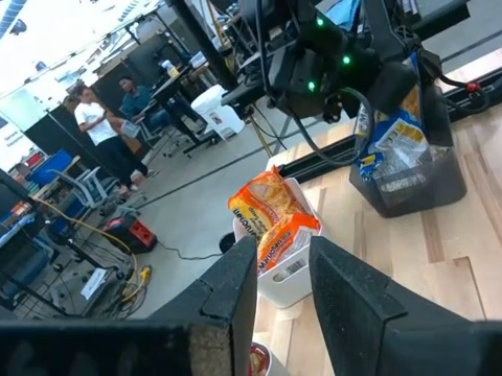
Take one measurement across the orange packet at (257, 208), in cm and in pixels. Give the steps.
Physical size ≈ 10.1 cm
Endpoints: (239, 221), (289, 188)
Apparent size = √((289 - 239)² + (221 - 188)²) = 60 px
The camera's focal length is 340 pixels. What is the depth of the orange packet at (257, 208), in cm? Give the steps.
Depth = focal length · physical size / apparent size = 340 · 10.1 / 60 = 57.2 cm
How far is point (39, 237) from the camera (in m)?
3.059
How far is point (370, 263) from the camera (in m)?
0.457
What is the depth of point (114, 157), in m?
4.428
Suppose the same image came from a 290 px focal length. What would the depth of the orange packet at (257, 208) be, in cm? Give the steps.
Depth = focal length · physical size / apparent size = 290 · 10.1 / 60 = 48.8 cm
